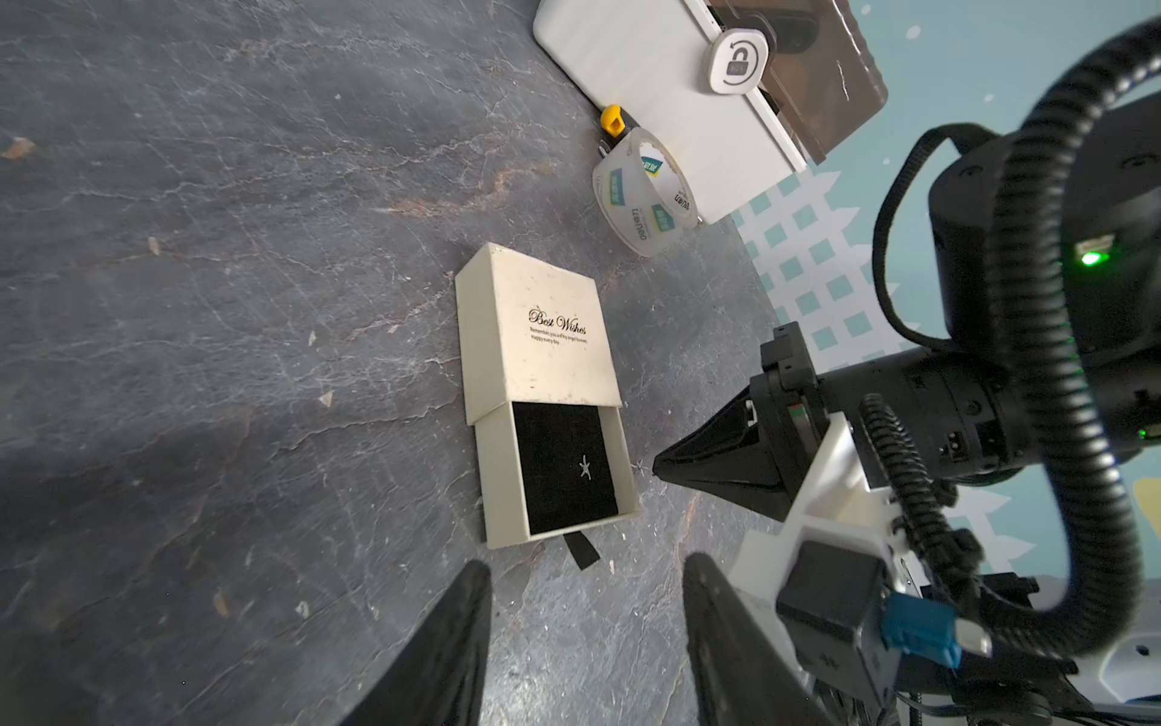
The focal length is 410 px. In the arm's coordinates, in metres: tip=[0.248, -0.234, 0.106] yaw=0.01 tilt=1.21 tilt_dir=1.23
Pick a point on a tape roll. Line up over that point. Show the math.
Tape roll: at (647, 205)
Spot straight below the gripper: (415, 609)
Offset right in the picture ≈ 0.121 m
Offset up in the picture ≈ 0.291 m
Picture right, in the arm's axes = (cos(yaw), sin(yaw)) = (cos(0.01), sin(0.01)) = (1.000, 0.010)
Picture up, in the arm's axes = (-sin(yaw), cos(yaw)) = (-0.010, 1.000)
Move = offset right * picture right + offset up * picture up = 0.121 * (1.000, 0.010) + 0.291 * (-0.010, 1.000) = (0.118, 0.292) m
New position = tip + move = (0.248, -0.234) + (0.118, 0.292) = (0.366, 0.058) m
Length of the move = sqrt(0.118^2 + 0.292^2) = 0.315 m
Already lined up (within 0.02 m)? 0.315 >= 0.02, so no
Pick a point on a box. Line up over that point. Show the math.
Box: at (542, 394)
Spot straight below the gripper: (415, 609)
Offset right in the picture ≈ 0.026 m
Offset up in the picture ≈ 0.081 m
Picture right, in the arm's axes = (cos(yaw), sin(yaw)) = (cos(0.01), sin(0.01)) = (1.000, 0.010)
Picture up, in the arm's axes = (-sin(yaw), cos(yaw)) = (-0.010, 1.000)
Move = offset right * picture right + offset up * picture up = 0.026 * (1.000, 0.010) + 0.081 * (-0.010, 1.000) = (0.025, 0.081) m
New position = tip + move = (0.248, -0.234) + (0.025, 0.081) = (0.273, -0.153) m
Length of the move = sqrt(0.025^2 + 0.081^2) = 0.085 m
Already lined up (within 0.02 m)? 0.085 >= 0.02, so no
